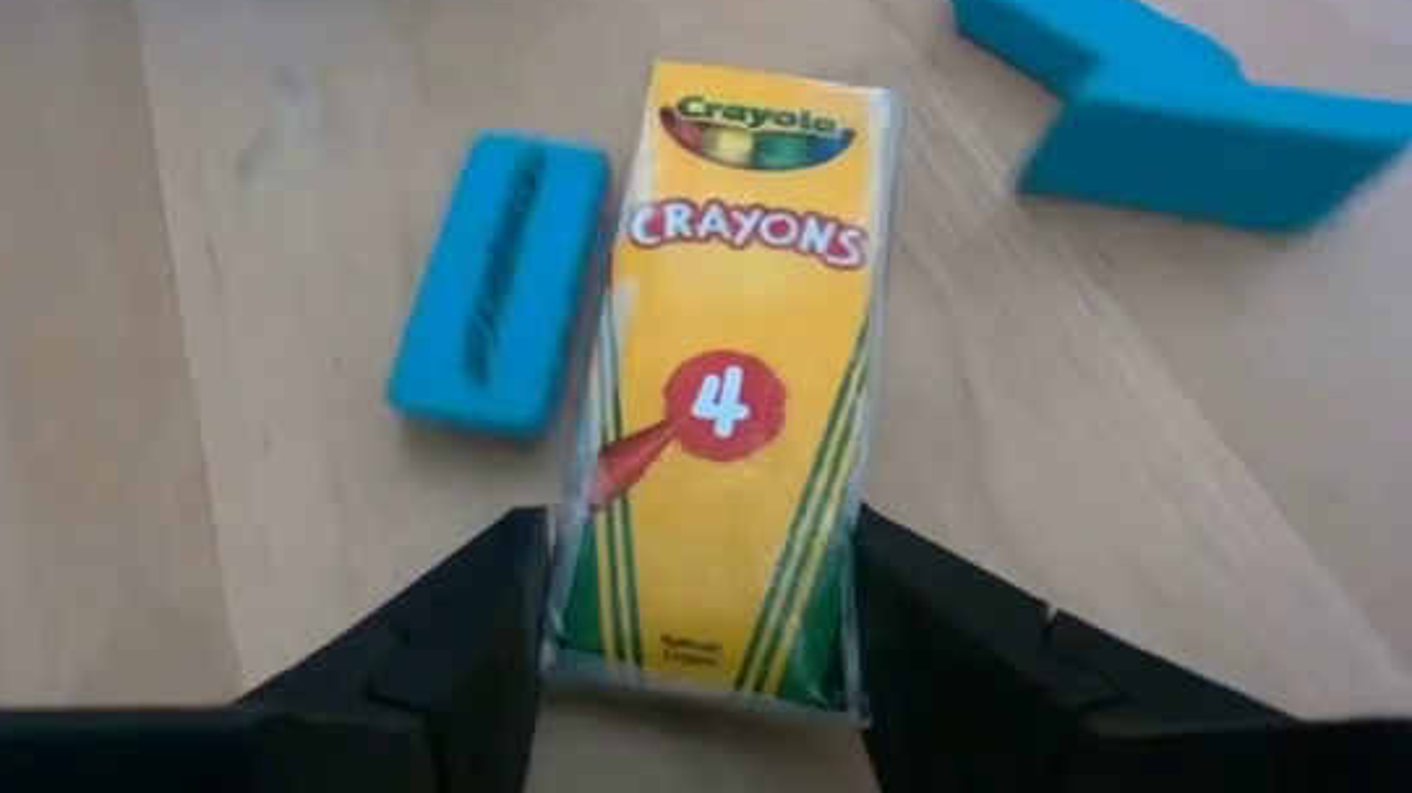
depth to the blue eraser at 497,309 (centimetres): 12
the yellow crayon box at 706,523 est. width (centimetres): 4
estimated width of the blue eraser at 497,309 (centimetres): 2
